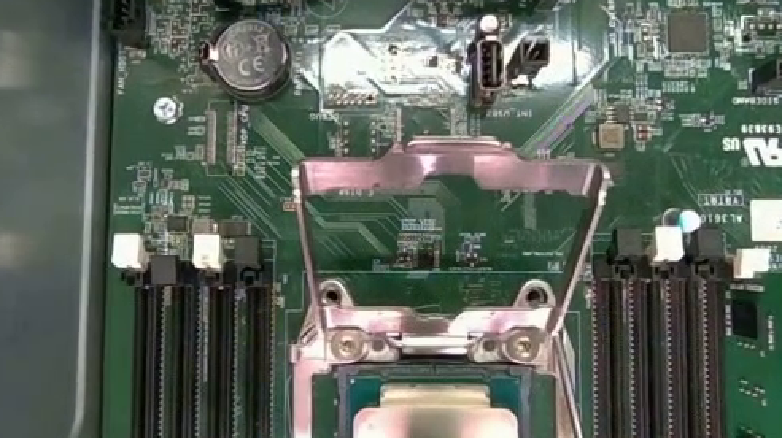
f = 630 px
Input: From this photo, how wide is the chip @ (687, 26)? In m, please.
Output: The chip @ (687, 26): about 0.011 metres.
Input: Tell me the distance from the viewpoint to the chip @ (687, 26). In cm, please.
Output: About 17.7 centimetres.
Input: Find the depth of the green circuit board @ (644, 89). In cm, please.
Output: About 17.6 centimetres.
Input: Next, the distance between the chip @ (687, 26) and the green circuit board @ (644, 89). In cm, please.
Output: Best guess: 2.2 centimetres.
